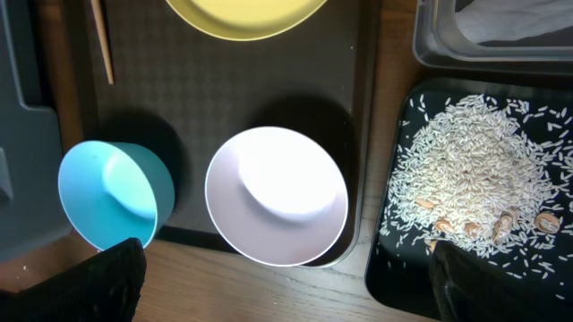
What's the distance to the spot at (524,278) from the camera position?
=> 242 millimetres
What's the z-distance of the spot at (339,123) from the camera?
=> 253 millimetres
Which one is deeper in the image, the spot at (521,26) or the spot at (351,199)?
=> the spot at (351,199)
What distance separates the spot at (310,74) from the camera?
=> 250 millimetres
Estimate how far the spot at (524,278) lies from the spot at (469,173) in the physical scene.
=> 105 millimetres
What's the straight distance from the spot at (339,123) over to the spot at (310,74)?
=> 50 millimetres
For this image, determine the depth of the spot at (469,173).
=> 232 millimetres
From the spot at (521,26), how far is the spot at (507,249)?
=> 174 millimetres
